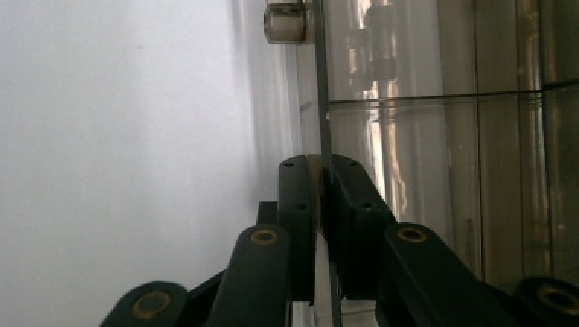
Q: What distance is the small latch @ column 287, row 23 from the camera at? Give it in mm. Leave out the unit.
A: 81
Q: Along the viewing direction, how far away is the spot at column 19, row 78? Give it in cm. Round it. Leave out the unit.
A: 10
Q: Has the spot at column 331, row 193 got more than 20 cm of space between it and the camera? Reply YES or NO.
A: NO.
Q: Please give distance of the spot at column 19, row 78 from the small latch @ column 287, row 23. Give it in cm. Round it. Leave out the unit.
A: 8
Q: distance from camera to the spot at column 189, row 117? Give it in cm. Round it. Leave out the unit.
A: 11
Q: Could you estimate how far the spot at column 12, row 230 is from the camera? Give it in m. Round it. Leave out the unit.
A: 0.10
